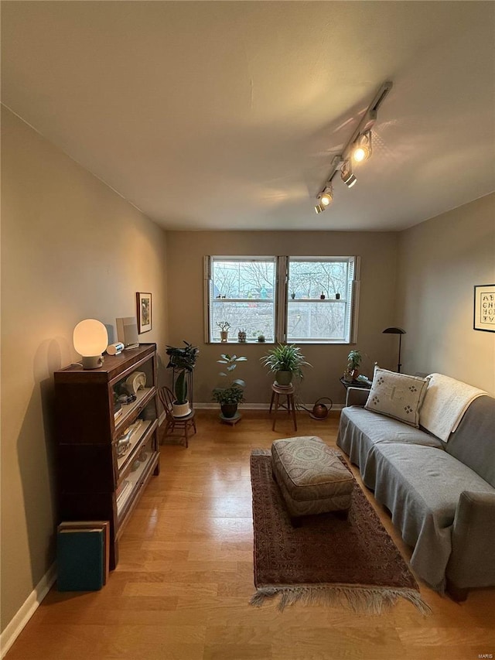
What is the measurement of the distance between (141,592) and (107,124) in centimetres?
248

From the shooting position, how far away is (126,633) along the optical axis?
1350 millimetres

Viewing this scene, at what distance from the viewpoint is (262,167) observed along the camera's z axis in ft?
6.04

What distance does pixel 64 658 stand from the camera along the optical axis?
1.25m

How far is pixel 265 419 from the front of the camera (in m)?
3.71

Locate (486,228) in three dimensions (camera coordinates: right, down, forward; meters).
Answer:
(2.00, -0.85, 2.33)

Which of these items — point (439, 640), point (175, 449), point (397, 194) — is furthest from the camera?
point (175, 449)

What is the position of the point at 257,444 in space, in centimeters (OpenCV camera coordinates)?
(12, 127, 309)

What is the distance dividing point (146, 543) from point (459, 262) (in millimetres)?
3452

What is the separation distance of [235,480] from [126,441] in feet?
3.47

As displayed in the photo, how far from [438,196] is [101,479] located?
3285mm

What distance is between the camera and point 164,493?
7.53 feet

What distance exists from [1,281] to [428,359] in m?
3.65

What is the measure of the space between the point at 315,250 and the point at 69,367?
126 inches

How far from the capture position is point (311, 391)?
3.97 m

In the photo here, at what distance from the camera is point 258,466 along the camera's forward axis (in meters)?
2.66

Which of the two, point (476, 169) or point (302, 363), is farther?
point (302, 363)

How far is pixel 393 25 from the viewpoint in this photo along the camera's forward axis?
2.85ft

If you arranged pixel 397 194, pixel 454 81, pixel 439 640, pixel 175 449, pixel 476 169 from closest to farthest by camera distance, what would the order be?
pixel 454 81 → pixel 439 640 → pixel 476 169 → pixel 397 194 → pixel 175 449

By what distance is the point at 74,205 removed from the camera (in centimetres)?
175

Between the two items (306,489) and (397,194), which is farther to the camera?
(397,194)

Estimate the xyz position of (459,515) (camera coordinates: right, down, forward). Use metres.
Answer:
(1.10, 0.97, 1.45)

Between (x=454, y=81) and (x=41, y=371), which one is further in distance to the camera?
(x=41, y=371)
